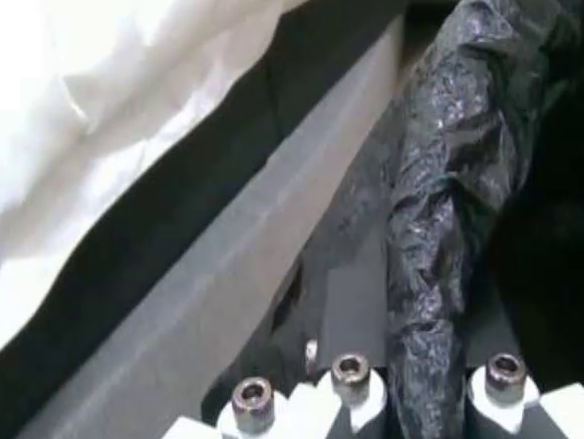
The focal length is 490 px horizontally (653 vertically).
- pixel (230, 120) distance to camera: 46.8 cm
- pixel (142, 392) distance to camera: 39.5 cm
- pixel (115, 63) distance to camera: 29.9 cm
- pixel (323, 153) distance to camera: 59.3 cm
